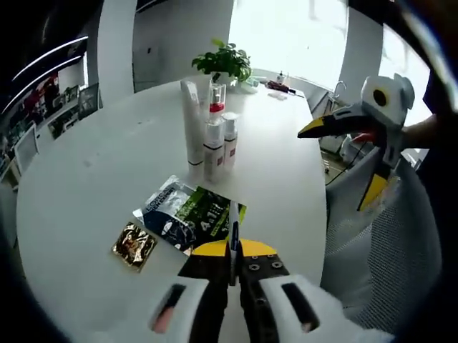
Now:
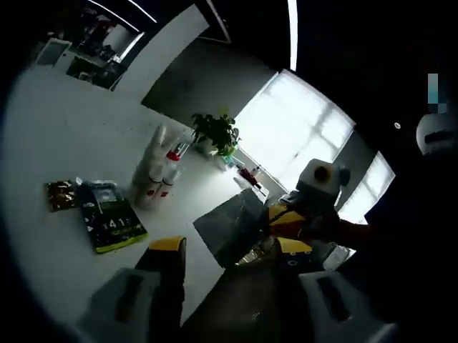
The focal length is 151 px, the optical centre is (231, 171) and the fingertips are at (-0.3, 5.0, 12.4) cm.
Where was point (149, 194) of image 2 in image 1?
[219, 163]
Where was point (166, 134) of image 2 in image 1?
[197, 89]
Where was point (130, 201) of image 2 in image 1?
[202, 184]
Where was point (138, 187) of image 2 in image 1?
[204, 165]
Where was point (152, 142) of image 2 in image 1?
[188, 108]
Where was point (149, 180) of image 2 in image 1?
[210, 149]
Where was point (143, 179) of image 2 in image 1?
[203, 153]
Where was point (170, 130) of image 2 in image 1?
[197, 82]
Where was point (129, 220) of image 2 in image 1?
[218, 205]
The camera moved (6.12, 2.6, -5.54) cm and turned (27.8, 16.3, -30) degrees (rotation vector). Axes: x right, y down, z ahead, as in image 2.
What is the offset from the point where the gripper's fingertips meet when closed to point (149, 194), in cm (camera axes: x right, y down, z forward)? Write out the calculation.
In image 1: (219, 163)
Lens distortion: too large to triangulate
Estimated depth ~ 28.0 cm
Right of the camera ~ -17.1 cm
Down from the camera ~ 4.8 cm
From the fingertips = (right, down, depth) - fingertips = (-17.1, 4.8, 28.0) - (-0.3, 5.0, 12.4) = (-16.8, -0.2, 15.6) cm
Between the fingers? no
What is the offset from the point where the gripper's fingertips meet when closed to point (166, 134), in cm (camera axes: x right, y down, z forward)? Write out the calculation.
In image 1: (197, 89)
Lens distortion: too large to triangulate
Estimated depth ~ 26.8 cm
Right of the camera ~ -12.7 cm
Down from the camera ~ -7.2 cm
From the fingertips = (right, down, depth) - fingertips = (-12.7, -7.2, 26.8) - (-0.3, 5.0, 12.4) = (-12.4, -12.2, 14.4) cm
Between the fingers? no
